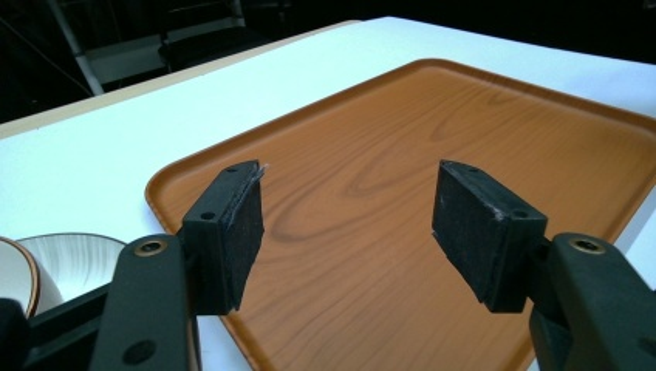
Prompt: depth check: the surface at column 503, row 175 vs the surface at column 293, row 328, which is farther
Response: The surface at column 503, row 175 is the farther one.

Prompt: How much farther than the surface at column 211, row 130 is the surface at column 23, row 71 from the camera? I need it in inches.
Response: 44.7 in behind.

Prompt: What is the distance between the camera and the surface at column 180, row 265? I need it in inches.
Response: Depth: 2.6 in.

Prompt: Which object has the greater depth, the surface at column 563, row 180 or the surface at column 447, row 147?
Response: The farther one is the surface at column 447, row 147.

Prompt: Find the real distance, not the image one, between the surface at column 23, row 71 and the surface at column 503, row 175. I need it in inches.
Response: My estimate is 78.1 in.

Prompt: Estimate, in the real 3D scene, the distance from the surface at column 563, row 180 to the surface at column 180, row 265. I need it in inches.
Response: roughly 11.3 in

